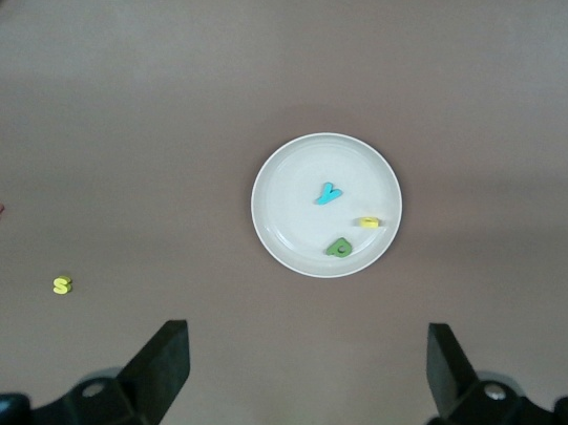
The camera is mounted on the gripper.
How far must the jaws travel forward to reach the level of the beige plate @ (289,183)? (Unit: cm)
38.7 centimetres

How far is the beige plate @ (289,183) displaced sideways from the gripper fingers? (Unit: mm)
52 millimetres left

